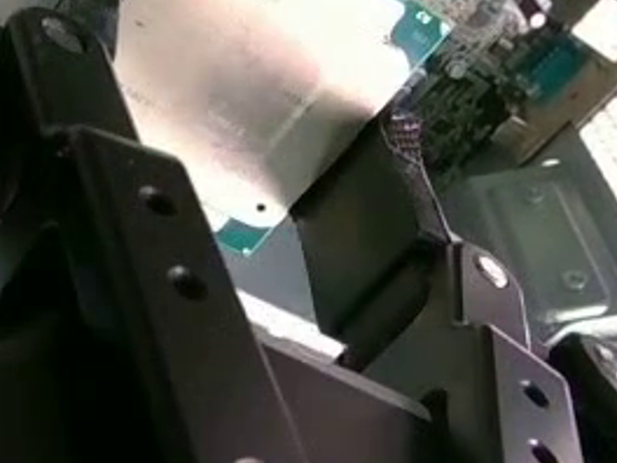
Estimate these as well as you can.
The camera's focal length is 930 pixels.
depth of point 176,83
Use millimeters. 150 millimeters
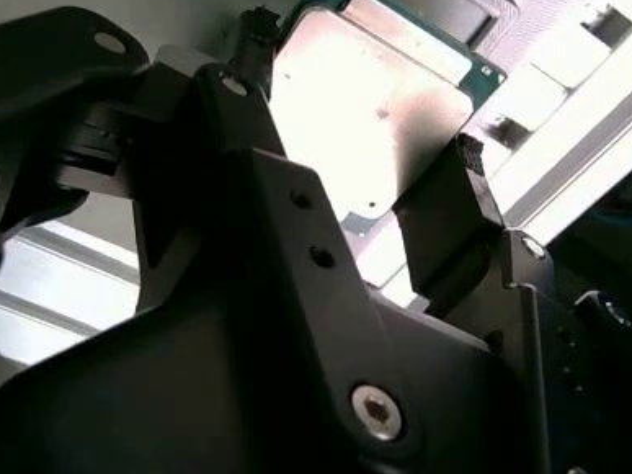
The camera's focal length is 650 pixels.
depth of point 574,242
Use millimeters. 1291 millimeters
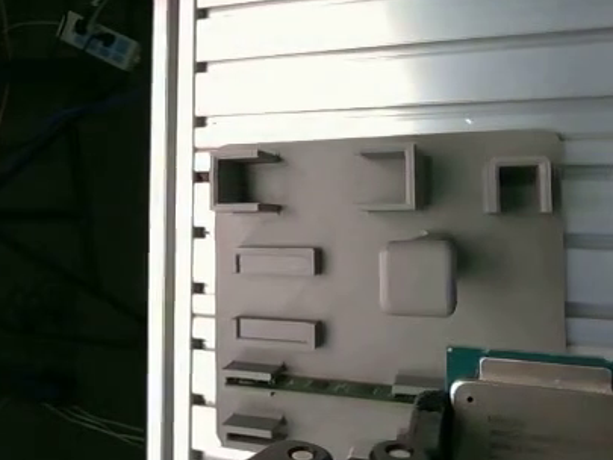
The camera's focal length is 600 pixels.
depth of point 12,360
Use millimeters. 1342 millimeters
